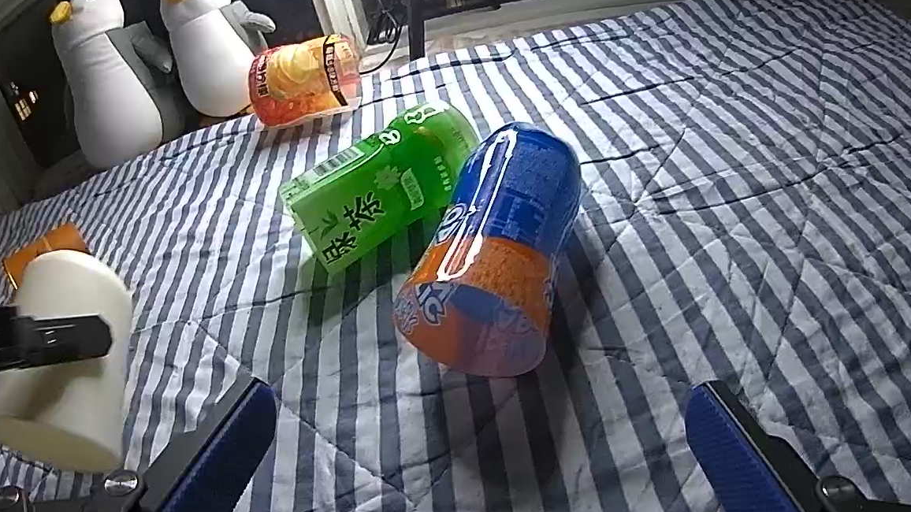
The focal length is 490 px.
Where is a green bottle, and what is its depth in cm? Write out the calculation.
Location: (359, 197)
Edge pixels: (302, 233), (474, 130)
Span in pixels = √((474 - 302)² + (233 - 130)²) = 200 px
True span ≈ 11.8 cm
Distance = focal length · true span / span in pixels = 490 · 11.8 / 200 = 28.9 cm
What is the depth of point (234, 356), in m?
0.26
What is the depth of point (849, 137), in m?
0.29
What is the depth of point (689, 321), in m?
0.22
